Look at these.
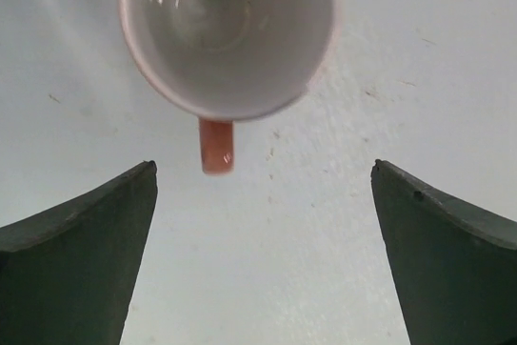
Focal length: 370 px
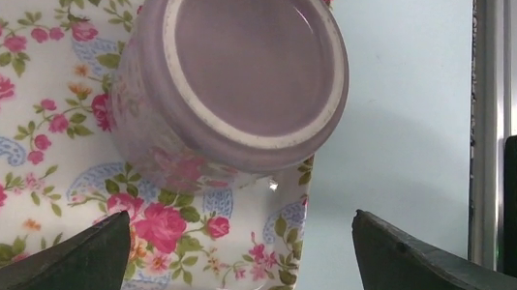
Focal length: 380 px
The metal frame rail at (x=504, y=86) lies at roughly 12.9 inches from the camera.
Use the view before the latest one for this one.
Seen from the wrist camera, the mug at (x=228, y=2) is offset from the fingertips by 0.7 inches to the left.
